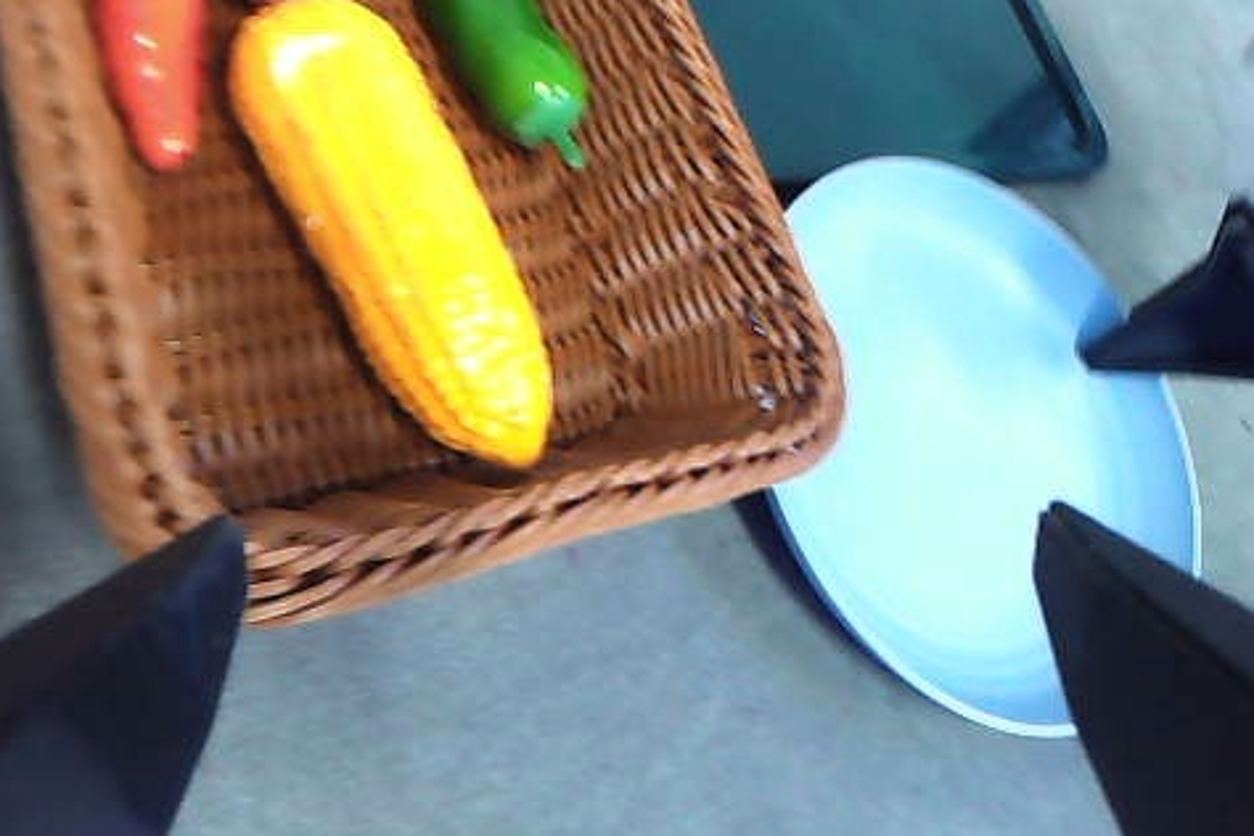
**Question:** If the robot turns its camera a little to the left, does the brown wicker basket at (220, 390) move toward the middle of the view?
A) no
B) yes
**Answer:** B)

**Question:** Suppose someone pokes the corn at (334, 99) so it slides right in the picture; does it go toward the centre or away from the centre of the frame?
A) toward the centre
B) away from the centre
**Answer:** A)

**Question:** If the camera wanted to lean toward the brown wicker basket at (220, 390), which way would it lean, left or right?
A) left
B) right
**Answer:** A)

